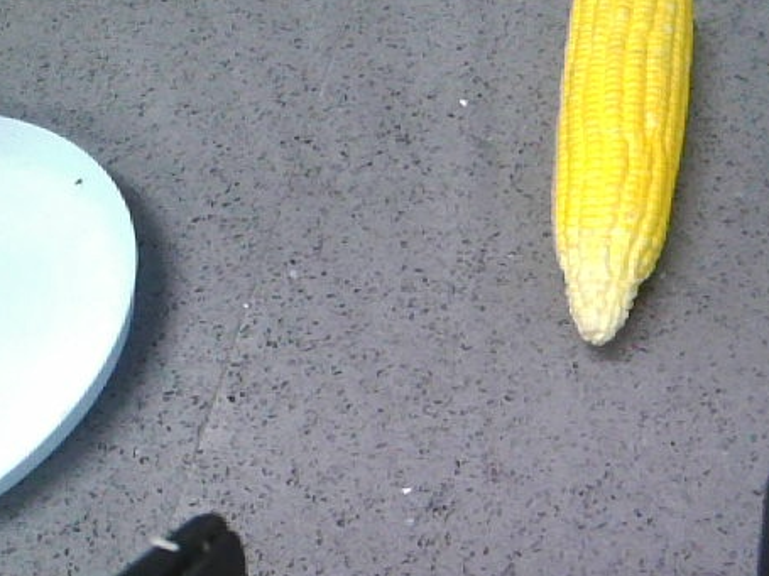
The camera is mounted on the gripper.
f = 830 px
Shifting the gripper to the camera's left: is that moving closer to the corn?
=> no
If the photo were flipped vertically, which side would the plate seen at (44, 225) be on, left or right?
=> left
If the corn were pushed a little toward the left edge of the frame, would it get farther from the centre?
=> no
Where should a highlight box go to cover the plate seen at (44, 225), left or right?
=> left
